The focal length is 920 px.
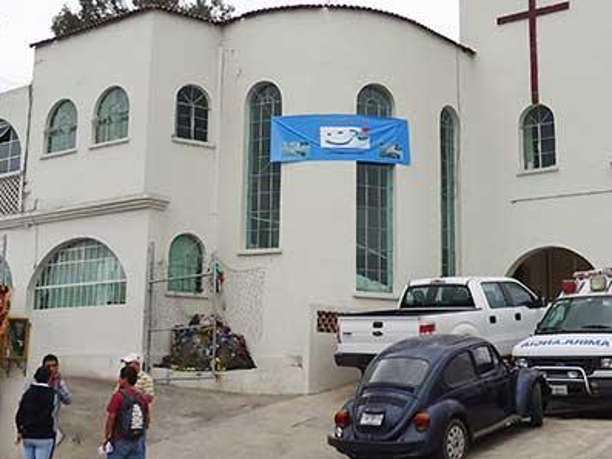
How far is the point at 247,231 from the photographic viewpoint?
21.1 metres

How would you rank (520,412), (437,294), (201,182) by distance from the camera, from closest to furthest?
(520,412) < (437,294) < (201,182)

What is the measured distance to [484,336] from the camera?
16.0m

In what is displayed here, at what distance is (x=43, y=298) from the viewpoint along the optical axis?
22247 millimetres

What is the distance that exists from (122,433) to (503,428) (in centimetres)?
543

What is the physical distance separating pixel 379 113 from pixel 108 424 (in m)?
12.3

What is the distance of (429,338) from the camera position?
1321cm

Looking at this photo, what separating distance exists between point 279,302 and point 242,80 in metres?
5.44

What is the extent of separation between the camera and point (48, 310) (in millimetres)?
21708

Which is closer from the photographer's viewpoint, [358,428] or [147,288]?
[358,428]

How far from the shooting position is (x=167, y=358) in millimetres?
19597

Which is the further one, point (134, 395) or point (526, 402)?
point (526, 402)

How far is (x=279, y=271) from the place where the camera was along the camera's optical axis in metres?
20.2

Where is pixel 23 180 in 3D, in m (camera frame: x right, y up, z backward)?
(-7.15, 1.23, -23.29)

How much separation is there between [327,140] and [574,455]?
400 inches

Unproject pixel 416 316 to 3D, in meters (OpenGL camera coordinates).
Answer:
(1.85, -1.46, -15.51)

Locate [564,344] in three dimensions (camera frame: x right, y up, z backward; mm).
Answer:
(3959, -1755, -14229)

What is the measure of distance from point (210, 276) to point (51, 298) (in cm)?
421

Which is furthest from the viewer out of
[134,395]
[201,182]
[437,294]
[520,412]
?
[201,182]

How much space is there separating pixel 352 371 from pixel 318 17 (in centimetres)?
806

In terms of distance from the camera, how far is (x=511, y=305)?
1699cm

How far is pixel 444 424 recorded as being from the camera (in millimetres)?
11671

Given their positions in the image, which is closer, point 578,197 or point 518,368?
point 518,368
